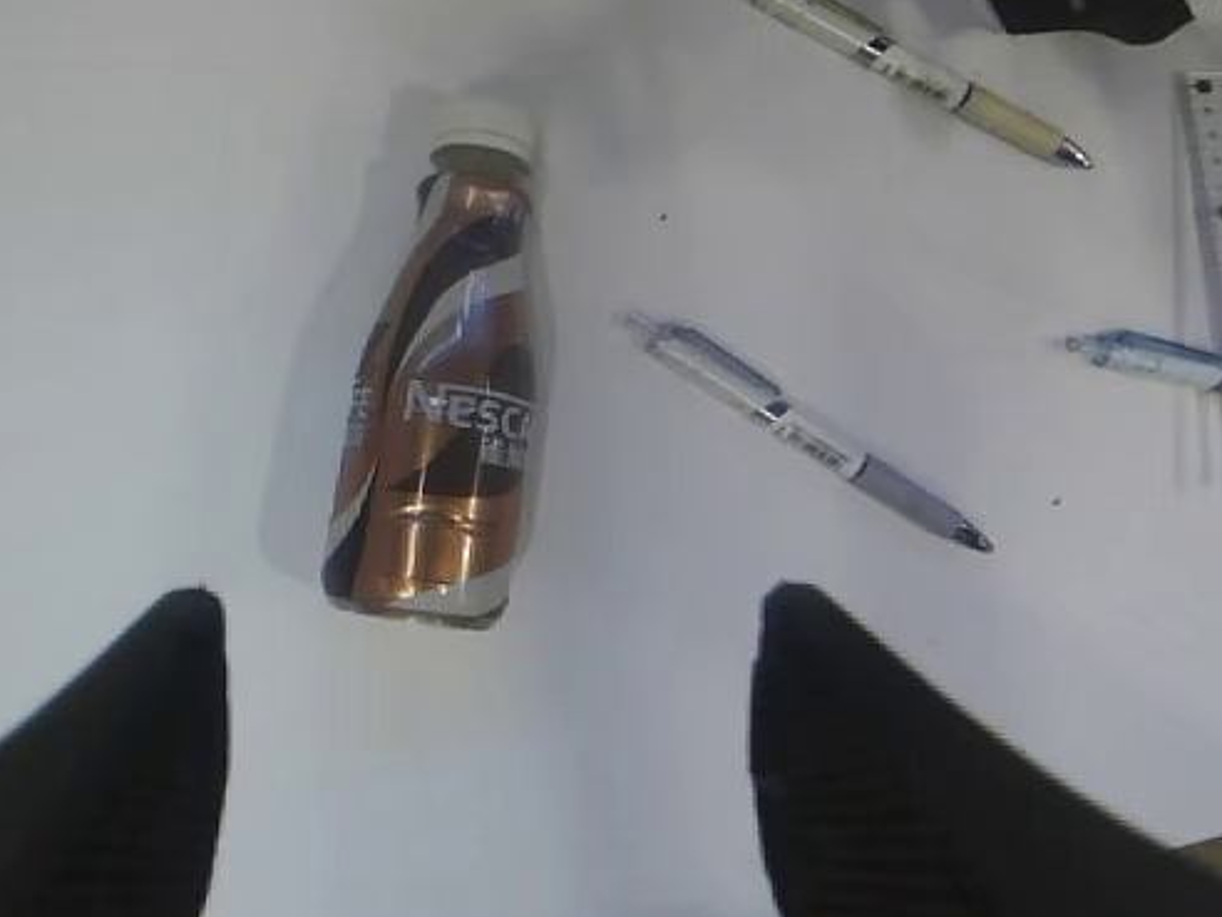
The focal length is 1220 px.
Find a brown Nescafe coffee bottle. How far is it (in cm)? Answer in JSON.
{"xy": [428, 510], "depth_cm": 34.9}
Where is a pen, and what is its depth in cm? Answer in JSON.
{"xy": [793, 1], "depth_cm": 43.6}
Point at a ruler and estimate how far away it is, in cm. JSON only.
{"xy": [1218, 100], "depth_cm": 45.8}
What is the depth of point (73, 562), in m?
0.39
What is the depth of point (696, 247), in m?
0.43
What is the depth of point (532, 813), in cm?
40.0
